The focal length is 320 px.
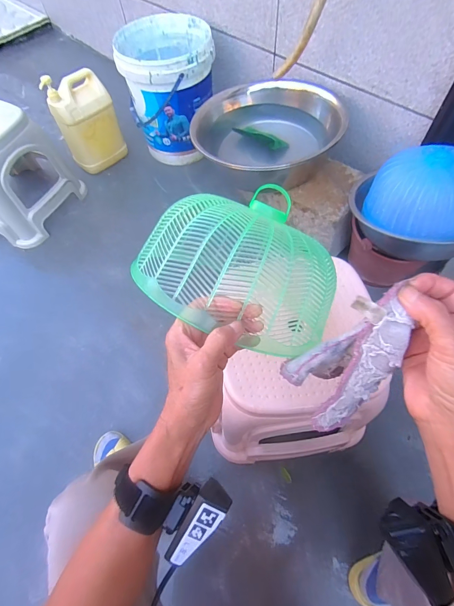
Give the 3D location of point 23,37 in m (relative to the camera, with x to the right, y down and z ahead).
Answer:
(-1.051, -1.364, 1.639)

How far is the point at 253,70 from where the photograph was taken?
1006mm

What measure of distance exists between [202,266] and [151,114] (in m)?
0.948

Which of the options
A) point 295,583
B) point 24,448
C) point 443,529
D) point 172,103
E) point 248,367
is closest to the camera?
point 443,529

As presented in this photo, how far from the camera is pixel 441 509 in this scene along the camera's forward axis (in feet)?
0.830

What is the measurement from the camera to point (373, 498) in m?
0.661

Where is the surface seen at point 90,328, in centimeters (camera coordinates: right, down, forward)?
(-36.8, 6.8, 86.2)

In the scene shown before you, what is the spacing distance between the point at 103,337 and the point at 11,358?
0.242 m

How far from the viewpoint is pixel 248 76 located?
103.0 cm

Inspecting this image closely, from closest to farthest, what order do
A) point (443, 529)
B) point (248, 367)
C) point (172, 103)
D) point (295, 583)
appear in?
point (443, 529) → point (248, 367) → point (295, 583) → point (172, 103)

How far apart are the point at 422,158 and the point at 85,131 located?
38.94 inches

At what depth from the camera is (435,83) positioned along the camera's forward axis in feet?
2.310

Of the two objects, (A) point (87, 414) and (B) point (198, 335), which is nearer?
(B) point (198, 335)

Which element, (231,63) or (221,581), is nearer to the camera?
(221,581)

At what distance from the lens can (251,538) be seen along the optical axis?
656mm

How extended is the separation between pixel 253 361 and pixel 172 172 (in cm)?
94.9

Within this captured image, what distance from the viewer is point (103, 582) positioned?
253mm

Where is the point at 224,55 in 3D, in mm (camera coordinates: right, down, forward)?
(-8, -808, 1039)

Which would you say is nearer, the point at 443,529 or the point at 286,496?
the point at 443,529

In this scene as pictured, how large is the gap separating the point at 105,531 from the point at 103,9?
1790 millimetres

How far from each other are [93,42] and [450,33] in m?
1.532

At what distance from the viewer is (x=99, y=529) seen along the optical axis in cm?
27.0

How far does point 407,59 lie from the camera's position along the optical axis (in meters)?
0.714
